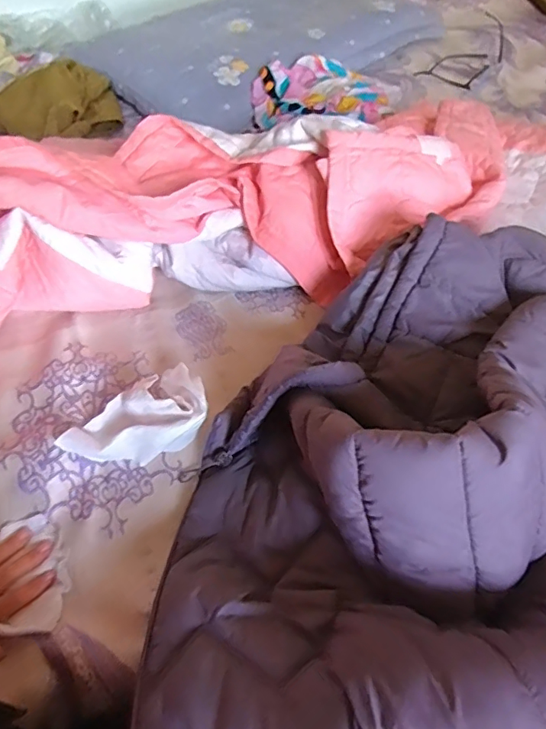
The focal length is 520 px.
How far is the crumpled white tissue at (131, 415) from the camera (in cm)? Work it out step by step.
Opposite edges: (62, 450), (188, 367)
Real span ≈ 16.0 cm
Span in pixels = √((188 - 62)² + (450 - 367)²) = 151 px
Depth = focal length · real span / span in pixels = 520 · 16.0 / 151 = 55.1 cm
